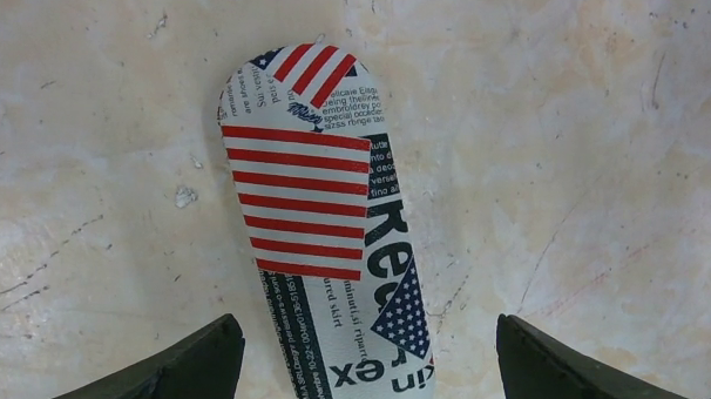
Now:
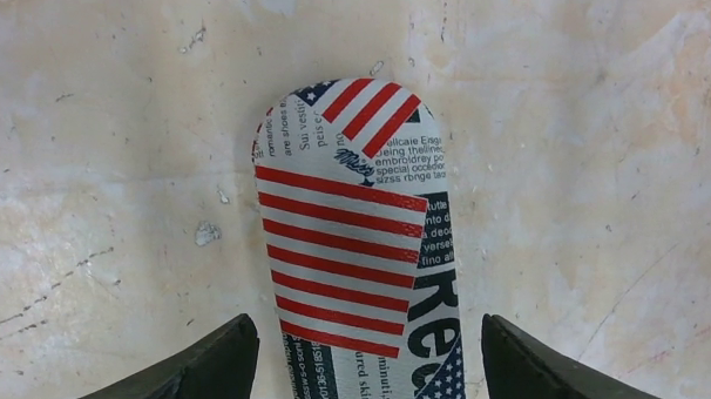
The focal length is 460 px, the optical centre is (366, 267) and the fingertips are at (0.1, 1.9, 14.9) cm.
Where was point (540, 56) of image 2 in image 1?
[460, 20]
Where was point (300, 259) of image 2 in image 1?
[268, 202]
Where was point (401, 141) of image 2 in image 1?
[343, 92]
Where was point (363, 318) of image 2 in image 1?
[327, 248]
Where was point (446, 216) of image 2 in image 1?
[388, 154]
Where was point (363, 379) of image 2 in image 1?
[332, 302]
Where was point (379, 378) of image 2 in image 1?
[346, 300]
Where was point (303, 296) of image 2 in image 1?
[273, 234]
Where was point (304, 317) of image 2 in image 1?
[276, 252]
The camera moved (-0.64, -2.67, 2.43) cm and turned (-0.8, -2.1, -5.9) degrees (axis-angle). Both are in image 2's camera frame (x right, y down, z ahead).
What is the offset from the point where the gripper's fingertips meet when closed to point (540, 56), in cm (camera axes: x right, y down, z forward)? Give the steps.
Match in image 1: (460, 20)
Lens distortion: small
Without the rotation = (460, 20) rotated by (0.8, 2.1, 5.9) degrees = (504, 21)
Parallax in x = 504 − 540 = -36 px
Pixels from centre = 504 − 366 = 138 px
Depth = (focal length × move right − pixels from centre × move ahead) ÷ parallax = (460 × (-0.64) − 138 × 2.43) ÷ (-36) = (-294.4 − 335.34) ÷ (-36) = -629.74 ÷ (-36) = 17.5 cm
Right of the camera = (x − centre x) × depth ÷ focal length = (540 − 366) × 17.5 ÷ 460 = 6.6 cm
Down from the camera = (y − centre y) × depth ÷ focal length = (56 − 267) × 17.5 ÷ 460 = -8.0 cm
From the fingertips = (right, down, depth) − fingertips = (6.6, -8.0, 17.5) − (0.1, 1.9, 14.9) = (6.5, -9.9, 2.6) cm
Between the fingers? no
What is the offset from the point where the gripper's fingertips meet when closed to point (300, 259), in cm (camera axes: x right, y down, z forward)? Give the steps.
Match in image 1: (268, 202)
Lens distortion: small
Without the rotation = (268, 202) rotated by (0.8, 2.1, 5.9) degrees = (293, 187)
Parallax in y = 187 − 259 = -72 px
Pixels from centre = 187 − 267 = -80 px
Depth = (focal length × move down − pixels from centre × move ahead) ÷ parallax = (460 × (-2.67) − (-80) × 2.43) ÷ (-72) = (-1228.2 − (-194.4)) ÷ (-72) = -1033.8 ÷ (-72) = 14.4 cm
Right of the camera = (x − centre x) × depth ÷ focal length = (300 − 366) × 14.4 ÷ 460 = -2.1 cm
Down from the camera = (y − centre y) × depth ÷ focal length = (259 − 267) × 14.4 ÷ 460 = -0.3 cm
From the fingertips = (right, down, depth) − fingertips = (-2.1, -0.3, 14.4) − (0.1, 1.9, 14.9) = (-2.2, -2.2, -0.5) cm
Between the fingers? no
